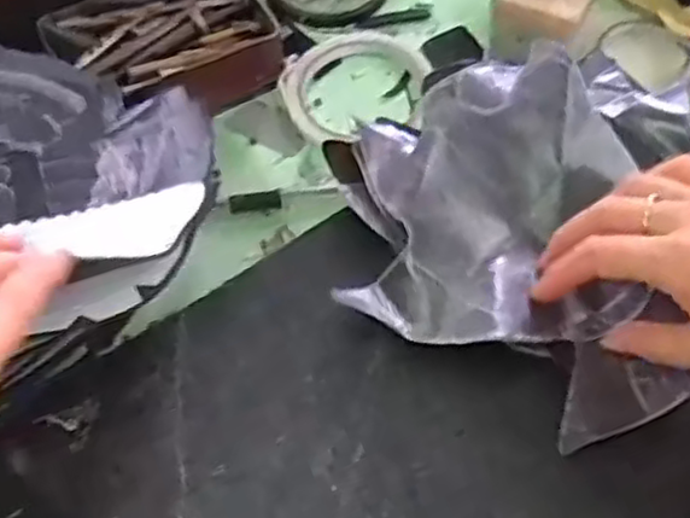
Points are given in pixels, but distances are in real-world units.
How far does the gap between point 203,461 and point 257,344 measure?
0.063m

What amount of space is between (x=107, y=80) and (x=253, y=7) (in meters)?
0.119

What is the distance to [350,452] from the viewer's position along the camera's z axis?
39.5 cm

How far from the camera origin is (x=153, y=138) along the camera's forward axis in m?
0.449

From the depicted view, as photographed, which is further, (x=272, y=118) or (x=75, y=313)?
(x=272, y=118)

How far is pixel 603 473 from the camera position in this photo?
1.255 ft

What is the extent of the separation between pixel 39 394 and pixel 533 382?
0.792 ft

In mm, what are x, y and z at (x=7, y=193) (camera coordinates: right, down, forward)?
(-159, -31, 411)

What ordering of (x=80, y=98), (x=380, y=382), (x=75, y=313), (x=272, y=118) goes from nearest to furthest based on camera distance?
(x=75, y=313) < (x=380, y=382) < (x=80, y=98) < (x=272, y=118)

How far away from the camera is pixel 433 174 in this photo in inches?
17.19

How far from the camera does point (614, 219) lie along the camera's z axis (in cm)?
36.9

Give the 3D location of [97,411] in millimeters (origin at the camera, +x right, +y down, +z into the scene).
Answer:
(-118, 73, 413)

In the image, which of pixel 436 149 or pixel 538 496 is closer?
pixel 538 496

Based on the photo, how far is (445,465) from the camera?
38.8cm

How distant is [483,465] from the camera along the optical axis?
0.386 metres

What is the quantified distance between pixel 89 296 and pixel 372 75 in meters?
0.258

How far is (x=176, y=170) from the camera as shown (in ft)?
1.421

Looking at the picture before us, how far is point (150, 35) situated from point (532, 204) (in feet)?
0.869

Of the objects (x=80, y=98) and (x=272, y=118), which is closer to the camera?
(x=80, y=98)

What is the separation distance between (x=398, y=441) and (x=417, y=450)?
10 millimetres

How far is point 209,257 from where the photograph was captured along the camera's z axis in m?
0.479

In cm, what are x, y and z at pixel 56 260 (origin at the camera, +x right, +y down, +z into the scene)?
(-11.3, 0.0, 33.9)

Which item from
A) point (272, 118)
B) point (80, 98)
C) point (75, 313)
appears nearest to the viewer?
point (75, 313)
